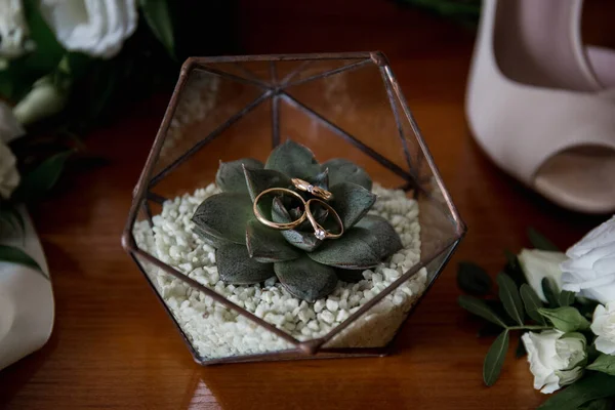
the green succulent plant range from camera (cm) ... 35.5
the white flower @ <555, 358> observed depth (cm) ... 36.6
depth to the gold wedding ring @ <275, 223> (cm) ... 35.5
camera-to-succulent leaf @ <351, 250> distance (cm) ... 35.8
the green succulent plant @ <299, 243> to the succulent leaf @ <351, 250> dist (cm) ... 2.0
